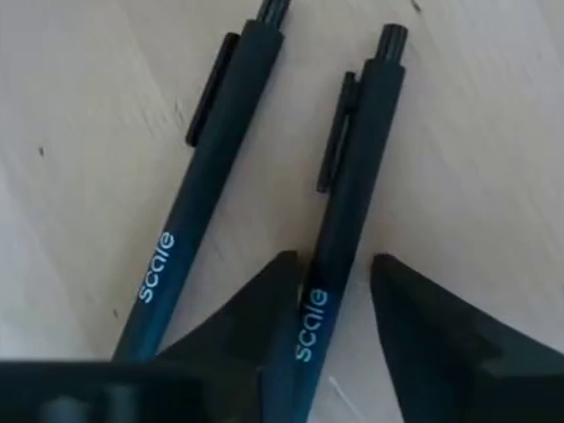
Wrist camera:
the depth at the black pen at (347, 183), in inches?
4 in.
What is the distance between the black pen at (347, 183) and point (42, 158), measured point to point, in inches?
3 in.
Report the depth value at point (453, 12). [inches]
4 in.
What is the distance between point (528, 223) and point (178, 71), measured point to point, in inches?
4 in.
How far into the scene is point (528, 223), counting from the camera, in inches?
4 in.
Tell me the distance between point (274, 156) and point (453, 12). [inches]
2 in.
